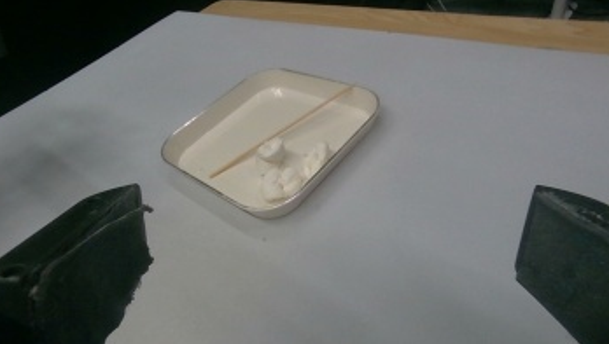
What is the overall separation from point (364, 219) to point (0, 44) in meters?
0.325

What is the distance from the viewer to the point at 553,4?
57.93 inches

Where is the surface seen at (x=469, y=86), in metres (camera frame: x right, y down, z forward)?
(0.140, -0.073, 0.328)

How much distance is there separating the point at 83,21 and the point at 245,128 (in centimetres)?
76.5

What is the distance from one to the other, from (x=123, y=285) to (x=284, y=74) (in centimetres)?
32.5

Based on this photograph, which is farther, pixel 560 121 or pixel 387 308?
pixel 560 121

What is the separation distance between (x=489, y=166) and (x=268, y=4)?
493mm

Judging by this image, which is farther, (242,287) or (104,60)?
(104,60)

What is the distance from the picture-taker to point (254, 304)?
0.222 m

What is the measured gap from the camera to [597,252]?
0.069m

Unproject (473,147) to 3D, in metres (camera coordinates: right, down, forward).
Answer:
(0.120, -0.017, 0.276)

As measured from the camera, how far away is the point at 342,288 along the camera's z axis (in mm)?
219

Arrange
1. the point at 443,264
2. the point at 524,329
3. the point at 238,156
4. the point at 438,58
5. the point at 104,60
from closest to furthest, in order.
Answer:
the point at 524,329 → the point at 443,264 → the point at 238,156 → the point at 438,58 → the point at 104,60

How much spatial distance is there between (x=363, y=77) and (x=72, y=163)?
0.301 m

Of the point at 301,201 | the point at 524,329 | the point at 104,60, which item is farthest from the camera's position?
the point at 104,60

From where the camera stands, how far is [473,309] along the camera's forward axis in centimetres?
19.5

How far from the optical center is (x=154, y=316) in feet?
0.752

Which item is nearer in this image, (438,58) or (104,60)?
(438,58)

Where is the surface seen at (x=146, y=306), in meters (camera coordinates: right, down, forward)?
(-0.101, 0.085, 0.236)

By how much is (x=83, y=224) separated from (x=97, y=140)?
0.377 meters

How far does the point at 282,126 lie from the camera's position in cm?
34.0

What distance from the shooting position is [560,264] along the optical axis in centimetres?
7.6

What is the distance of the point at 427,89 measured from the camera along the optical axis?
1.104 ft
